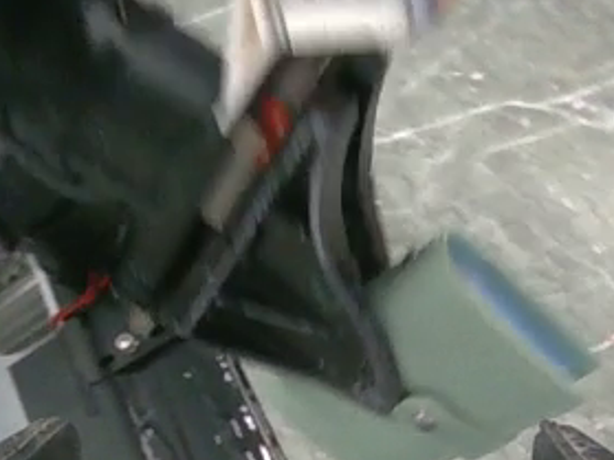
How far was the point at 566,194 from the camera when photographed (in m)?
0.542

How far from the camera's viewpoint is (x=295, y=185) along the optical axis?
28.5cm

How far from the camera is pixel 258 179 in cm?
27.9

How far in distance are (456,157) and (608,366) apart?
0.160 m

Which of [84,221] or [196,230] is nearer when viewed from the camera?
[196,230]

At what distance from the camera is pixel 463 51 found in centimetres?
61.2

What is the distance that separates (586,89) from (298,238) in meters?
0.330

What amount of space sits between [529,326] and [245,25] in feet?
0.461

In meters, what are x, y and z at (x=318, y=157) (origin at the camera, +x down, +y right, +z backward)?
(-0.020, 0.003, -0.276)

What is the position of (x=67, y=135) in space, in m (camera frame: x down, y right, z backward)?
(-0.028, -0.072, -0.294)

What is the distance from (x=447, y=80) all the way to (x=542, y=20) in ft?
0.228

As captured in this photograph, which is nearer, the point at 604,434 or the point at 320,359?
the point at 320,359

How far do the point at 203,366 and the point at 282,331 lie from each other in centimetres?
23.3

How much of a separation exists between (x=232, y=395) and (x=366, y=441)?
0.624 feet

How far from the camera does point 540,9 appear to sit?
0.610 metres

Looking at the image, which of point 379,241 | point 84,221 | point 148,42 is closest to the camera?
point 148,42

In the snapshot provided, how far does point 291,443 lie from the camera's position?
20.47 inches

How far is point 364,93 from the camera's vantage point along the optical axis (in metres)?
0.294

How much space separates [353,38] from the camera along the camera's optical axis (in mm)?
245

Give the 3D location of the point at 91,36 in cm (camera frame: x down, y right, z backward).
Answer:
(-5.6, -6.2, -28.6)

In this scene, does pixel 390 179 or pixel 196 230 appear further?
pixel 390 179

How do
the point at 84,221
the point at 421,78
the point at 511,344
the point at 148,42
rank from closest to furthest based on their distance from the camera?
the point at 148,42 → the point at 511,344 → the point at 84,221 → the point at 421,78

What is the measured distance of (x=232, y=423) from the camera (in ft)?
1.756
